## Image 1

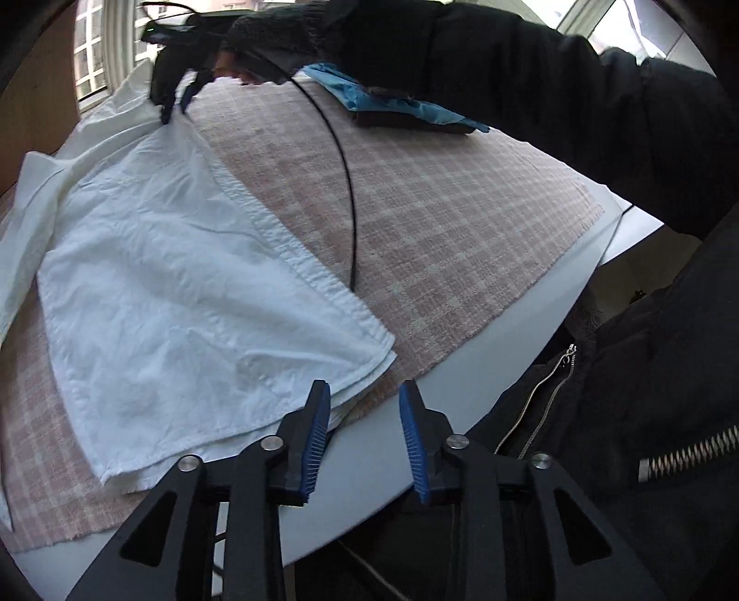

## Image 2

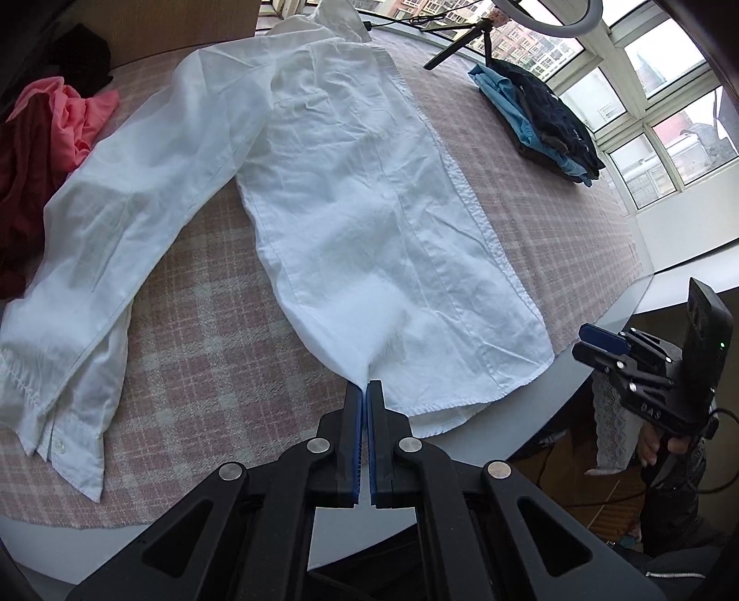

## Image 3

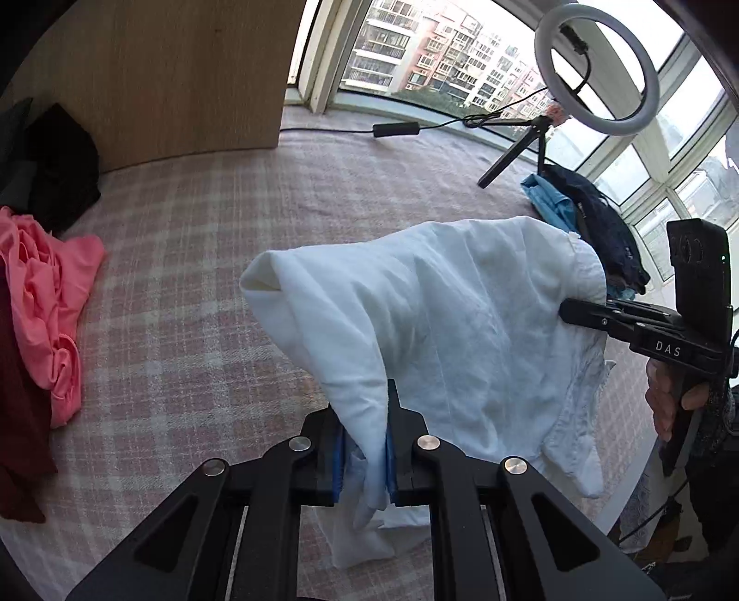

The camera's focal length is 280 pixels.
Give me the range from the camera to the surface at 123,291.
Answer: About 158 millimetres
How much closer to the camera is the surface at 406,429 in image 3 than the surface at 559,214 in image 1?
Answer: 379 millimetres
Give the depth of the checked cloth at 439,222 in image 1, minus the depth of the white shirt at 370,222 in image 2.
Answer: 102 millimetres
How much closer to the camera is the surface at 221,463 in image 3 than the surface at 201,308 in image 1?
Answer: 124 millimetres
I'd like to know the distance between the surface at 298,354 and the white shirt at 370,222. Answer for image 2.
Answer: About 114 millimetres
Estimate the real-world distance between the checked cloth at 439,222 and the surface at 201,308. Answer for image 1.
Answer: About 268 millimetres
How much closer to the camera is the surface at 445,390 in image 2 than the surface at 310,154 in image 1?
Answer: 96 millimetres
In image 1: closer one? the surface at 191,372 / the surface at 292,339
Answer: The surface at 191,372
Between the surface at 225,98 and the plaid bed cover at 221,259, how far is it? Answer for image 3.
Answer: About 199 millimetres
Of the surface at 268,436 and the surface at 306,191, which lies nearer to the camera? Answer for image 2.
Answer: The surface at 268,436
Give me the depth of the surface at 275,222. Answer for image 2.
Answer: About 193 millimetres
